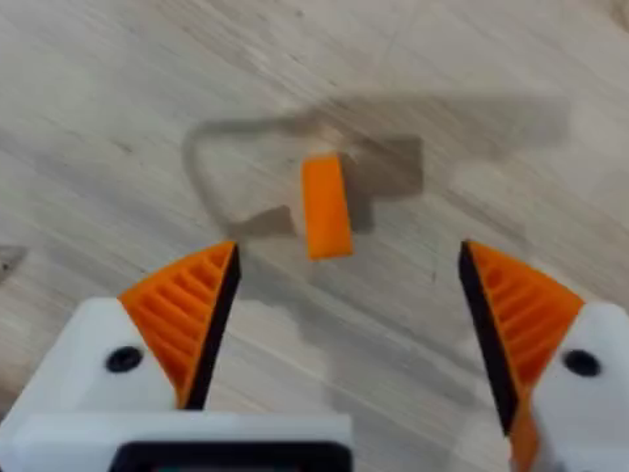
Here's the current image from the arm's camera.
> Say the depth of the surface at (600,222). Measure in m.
0.291m.
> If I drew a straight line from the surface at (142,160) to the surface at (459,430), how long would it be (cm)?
Approximately 27.4cm.
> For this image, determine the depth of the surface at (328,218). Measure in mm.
The camera is 220mm from the surface at (328,218).
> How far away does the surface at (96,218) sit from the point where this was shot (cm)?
About 29.8cm from the camera.
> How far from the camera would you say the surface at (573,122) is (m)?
Depth: 0.276m.
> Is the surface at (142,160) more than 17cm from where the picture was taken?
Yes
